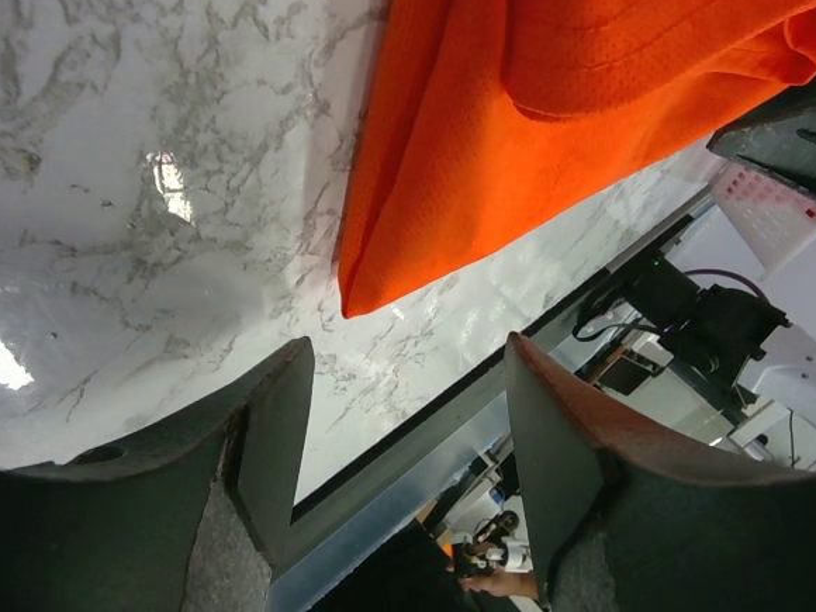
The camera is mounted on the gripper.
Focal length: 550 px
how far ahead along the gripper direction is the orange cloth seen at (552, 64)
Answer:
0.6cm
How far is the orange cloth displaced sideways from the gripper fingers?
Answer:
2.5cm to the right
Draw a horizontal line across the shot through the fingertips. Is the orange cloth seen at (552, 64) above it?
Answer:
yes
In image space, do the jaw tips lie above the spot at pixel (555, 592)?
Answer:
yes
